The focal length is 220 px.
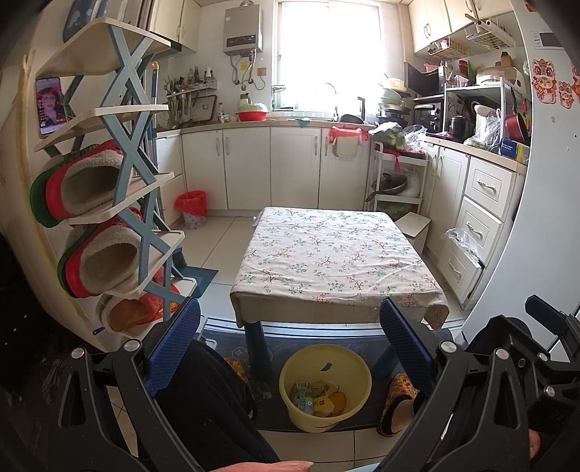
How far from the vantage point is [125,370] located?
0.157 ft

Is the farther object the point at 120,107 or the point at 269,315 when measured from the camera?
the point at 269,315

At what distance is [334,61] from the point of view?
5.371ft

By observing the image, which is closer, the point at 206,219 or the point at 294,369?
the point at 294,369

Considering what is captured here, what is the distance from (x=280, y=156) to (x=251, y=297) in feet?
4.40

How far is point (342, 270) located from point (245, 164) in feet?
4.43

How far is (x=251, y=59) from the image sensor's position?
158.9 centimetres

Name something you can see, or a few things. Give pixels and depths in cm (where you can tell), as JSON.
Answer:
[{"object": "yellow bucket", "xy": [325, 385], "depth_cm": 57.5}, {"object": "white fridge", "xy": [544, 218]}, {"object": "red-lined bin", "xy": [192, 209], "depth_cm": 159.0}, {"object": "low table", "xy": [337, 261], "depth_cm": 57.4}]

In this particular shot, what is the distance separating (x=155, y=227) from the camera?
559mm

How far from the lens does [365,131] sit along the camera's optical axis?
136.8 cm

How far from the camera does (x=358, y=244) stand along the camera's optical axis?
0.66m

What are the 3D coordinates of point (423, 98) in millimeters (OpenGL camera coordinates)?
(1150, 1174, -1378)

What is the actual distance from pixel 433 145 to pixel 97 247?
168.1 centimetres

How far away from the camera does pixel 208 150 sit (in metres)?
1.59

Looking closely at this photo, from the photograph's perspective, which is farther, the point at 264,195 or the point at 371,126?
the point at 264,195

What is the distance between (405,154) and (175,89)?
7.020ft

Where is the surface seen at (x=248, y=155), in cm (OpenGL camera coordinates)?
(-30.4, 60.9, -160.2)

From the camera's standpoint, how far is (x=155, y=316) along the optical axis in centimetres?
48.2
